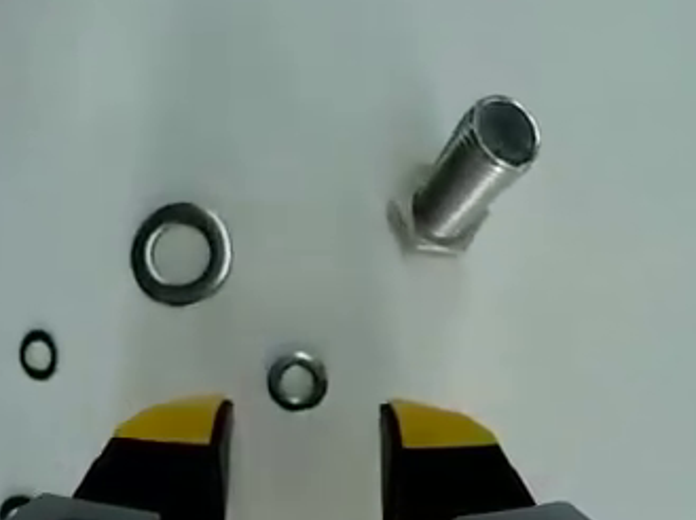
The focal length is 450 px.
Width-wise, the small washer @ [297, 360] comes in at 1.9 cm.
